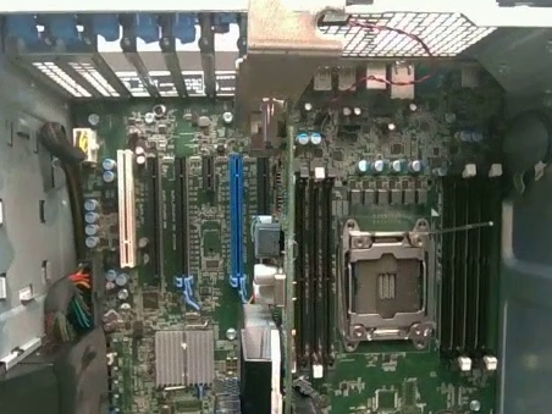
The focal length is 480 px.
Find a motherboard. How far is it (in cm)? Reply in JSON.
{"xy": [346, 215], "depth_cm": 36.9}
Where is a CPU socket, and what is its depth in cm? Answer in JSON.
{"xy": [384, 272], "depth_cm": 37.1}
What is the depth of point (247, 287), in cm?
36.7
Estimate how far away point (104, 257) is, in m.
0.36
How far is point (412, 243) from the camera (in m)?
0.37
